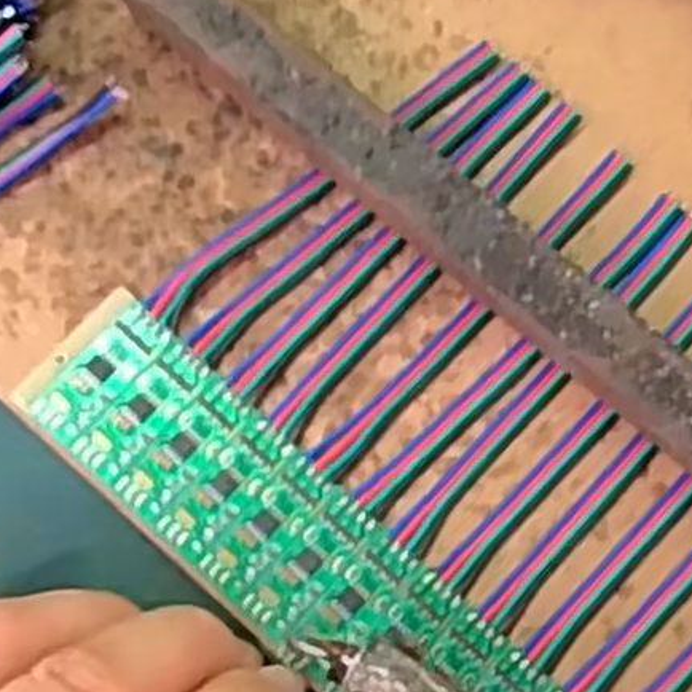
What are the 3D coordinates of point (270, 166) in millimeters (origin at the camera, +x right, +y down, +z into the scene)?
(-16, -40, 263)

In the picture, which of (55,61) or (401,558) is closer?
(401,558)

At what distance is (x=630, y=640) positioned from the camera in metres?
0.239

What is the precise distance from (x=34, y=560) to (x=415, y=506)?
0.081 metres

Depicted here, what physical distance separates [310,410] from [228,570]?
37 mm

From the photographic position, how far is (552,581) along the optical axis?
24.2 cm

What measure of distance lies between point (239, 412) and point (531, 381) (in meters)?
0.063

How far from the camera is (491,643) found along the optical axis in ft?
0.790

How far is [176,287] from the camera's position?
25.9cm

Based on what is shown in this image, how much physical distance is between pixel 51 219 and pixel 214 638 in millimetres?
98

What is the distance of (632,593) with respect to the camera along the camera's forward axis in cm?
24.1

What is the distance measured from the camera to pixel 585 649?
24.0 cm

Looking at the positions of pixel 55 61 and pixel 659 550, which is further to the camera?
pixel 55 61

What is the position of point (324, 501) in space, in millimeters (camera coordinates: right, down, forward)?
(-4, 33, 249)

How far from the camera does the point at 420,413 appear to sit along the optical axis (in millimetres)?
251

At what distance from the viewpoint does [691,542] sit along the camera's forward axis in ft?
0.790

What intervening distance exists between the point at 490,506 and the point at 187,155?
10.2 centimetres

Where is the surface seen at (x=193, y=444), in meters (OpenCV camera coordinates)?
(-0.031, 0.021, 0.253)

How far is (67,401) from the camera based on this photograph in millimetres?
257

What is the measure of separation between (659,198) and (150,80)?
117 mm
